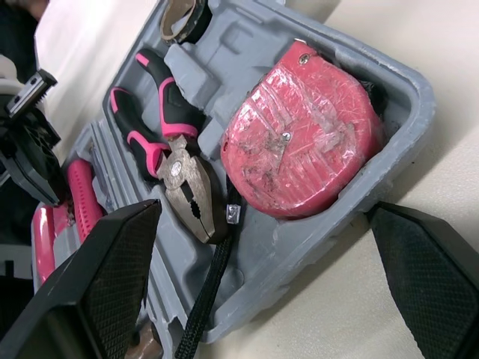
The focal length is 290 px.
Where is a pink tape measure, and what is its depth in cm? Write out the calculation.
Position in the image: (302, 138)
Edges: (247, 201), (352, 76)
Span in pixels = √((352 - 247)² + (201 - 76)²) = 163 px
Real span ≈ 5.3 cm
Depth = focal length · real span / span in pixels = 290 · 5.3 / 163 = 9.4 cm
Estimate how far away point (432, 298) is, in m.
0.067
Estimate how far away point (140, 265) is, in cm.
8.0
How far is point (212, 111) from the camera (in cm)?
13.8
